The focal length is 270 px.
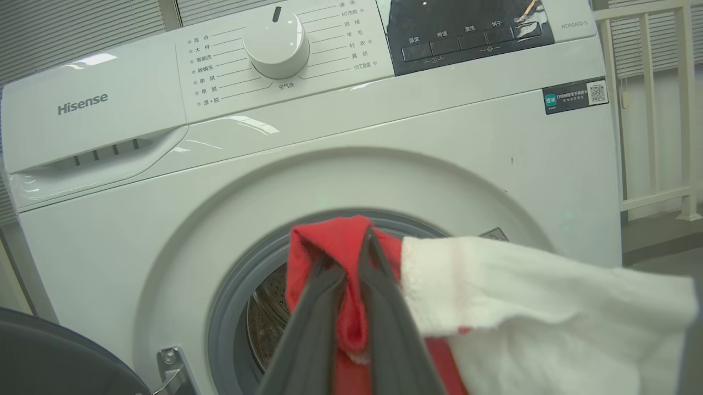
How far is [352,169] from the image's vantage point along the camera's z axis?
257 millimetres

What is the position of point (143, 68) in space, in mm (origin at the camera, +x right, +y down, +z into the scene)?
(-187, -130, 229)

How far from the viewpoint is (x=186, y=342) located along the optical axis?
295 millimetres

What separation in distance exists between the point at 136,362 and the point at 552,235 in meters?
0.450

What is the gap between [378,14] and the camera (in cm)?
22.2

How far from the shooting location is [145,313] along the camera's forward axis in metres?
0.274

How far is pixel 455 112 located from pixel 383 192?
9.5 centimetres

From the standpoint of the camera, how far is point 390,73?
226 mm

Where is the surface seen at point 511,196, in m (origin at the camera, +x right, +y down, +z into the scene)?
(0.150, -0.015, 0.251)

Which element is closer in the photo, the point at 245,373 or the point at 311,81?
the point at 311,81

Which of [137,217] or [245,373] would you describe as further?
[245,373]

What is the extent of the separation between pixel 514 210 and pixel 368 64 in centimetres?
19.4

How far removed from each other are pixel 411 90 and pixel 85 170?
0.314 meters

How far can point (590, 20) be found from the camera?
0.712ft

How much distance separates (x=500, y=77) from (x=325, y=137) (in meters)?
0.160

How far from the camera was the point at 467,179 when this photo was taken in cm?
25.5

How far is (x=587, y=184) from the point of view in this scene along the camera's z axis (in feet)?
0.791

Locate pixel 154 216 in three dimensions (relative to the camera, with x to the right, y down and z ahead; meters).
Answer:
(-0.189, 0.004, 0.250)

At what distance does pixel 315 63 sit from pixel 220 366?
13.14 inches

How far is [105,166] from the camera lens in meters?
0.244

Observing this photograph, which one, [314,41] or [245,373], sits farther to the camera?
[245,373]
